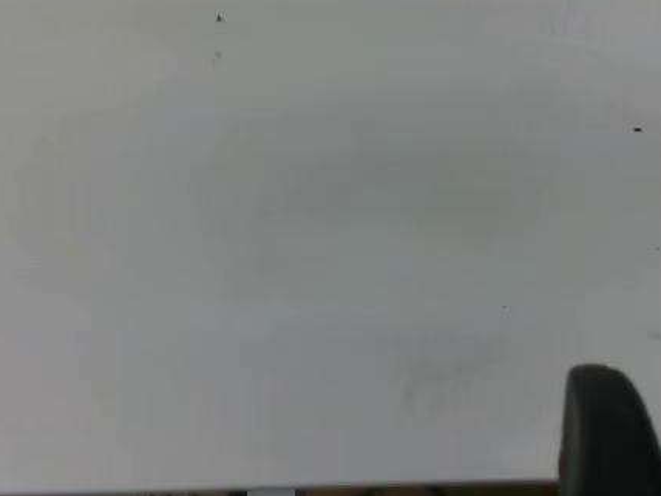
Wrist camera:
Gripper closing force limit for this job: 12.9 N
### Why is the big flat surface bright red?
It isn't red; it's a pale grey-white

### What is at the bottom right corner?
A black, rounded finger, likely the gripper's

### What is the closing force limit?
12.9 N

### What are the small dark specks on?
The pale, flat surface

### Determine whether the table at pixel (x=357, y=223) is positioned at a distance of less than 9 inches from the camera. (Y/N)
N

### Could you estimate how far the point at (x=278, y=413) is from the camera? Measure in inches.
Around 16.2 inches.

